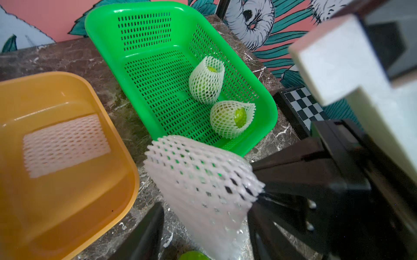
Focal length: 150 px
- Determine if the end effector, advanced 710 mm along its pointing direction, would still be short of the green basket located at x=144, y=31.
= no
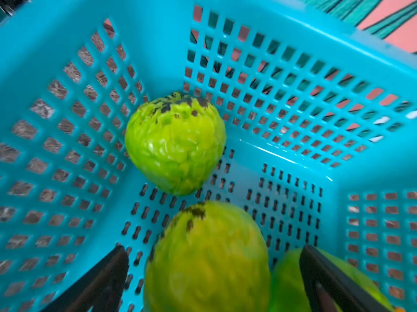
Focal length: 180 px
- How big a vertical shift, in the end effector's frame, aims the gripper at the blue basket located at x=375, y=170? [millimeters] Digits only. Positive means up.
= 8
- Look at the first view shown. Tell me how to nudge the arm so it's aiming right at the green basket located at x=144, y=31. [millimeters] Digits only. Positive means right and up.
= (-146, 121)
